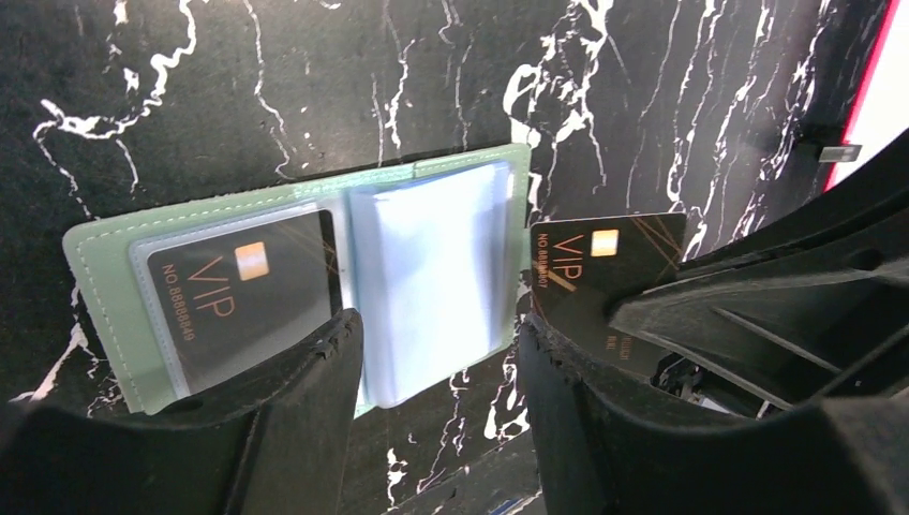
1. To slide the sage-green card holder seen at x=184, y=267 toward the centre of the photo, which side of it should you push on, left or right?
left
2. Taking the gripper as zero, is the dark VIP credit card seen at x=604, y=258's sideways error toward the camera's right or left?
right
